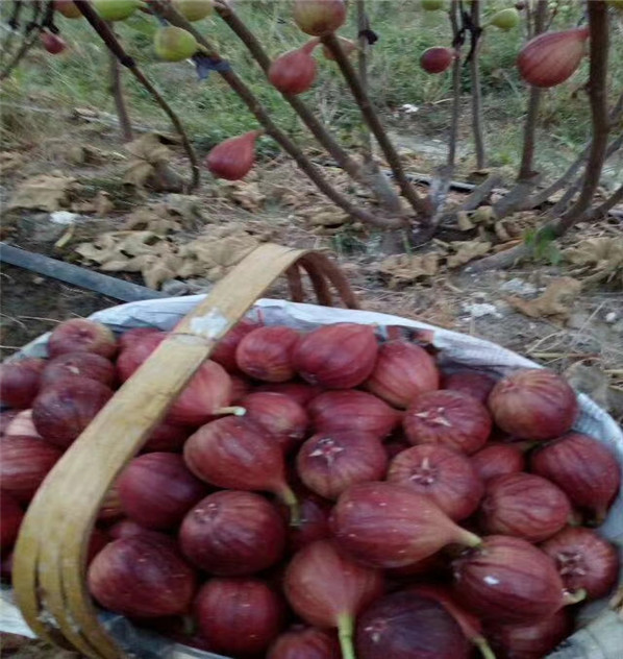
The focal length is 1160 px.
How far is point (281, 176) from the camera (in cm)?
149.6
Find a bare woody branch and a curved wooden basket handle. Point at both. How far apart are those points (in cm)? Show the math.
Bare woody branch: pixel (375, 124), depth ≈ 110.4 cm
Curved wooden basket handle: pixel (123, 441), depth ≈ 70.2 cm
Difference in the image plane ≈ 31.5 cm
Depth difference = 110.4 - 70.2 = 40.2 cm
Total distance = √(difference in the image plane² + depth difference²) = √(31.5² + 40.2²) = 51.1 cm
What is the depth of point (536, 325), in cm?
109.3
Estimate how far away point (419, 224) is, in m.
1.25
